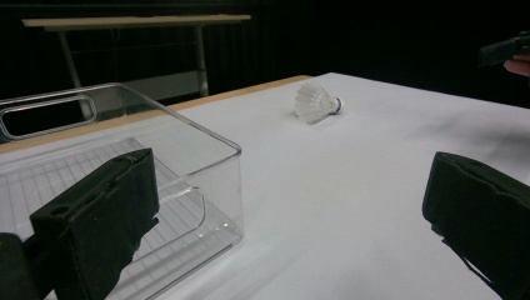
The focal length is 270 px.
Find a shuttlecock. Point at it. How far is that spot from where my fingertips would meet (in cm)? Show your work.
Where the fingertips would meet: at (288, 168), depth ≈ 11.4 cm
Shuttlecock: at (316, 105), depth ≈ 43.7 cm
Forward = object depth - fingertip depth = 43.7 - 11.4 = 32.3 cm
Right of the fingertips ≈ 7.4 cm
Down from the fingertips ≈ -7.9 cm
Distance = sqrt(forward^2 + right^2 + down^2) = sqrt(32.3^2 + 7.4^2 + (-7.9)^2) = 34.1 cm
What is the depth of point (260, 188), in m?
0.27
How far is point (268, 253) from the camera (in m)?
0.20
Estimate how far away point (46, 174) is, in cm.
29.6
